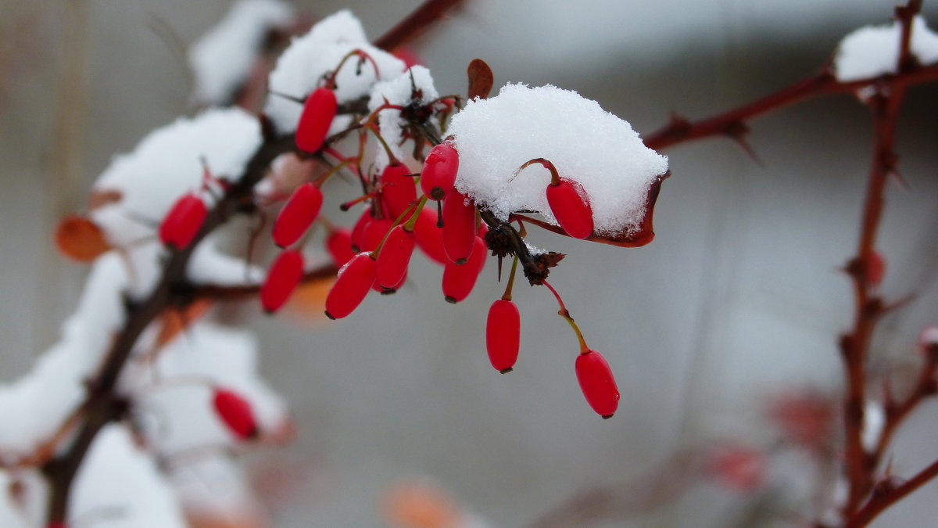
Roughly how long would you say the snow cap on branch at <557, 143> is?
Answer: It measures roughly 2.7 centimetres.
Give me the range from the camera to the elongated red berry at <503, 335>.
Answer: Roughly 12.5 centimetres.
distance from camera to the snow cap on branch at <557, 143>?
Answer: Depth: 12.2 centimetres.
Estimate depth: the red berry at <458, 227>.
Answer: Depth: 11.5 centimetres.
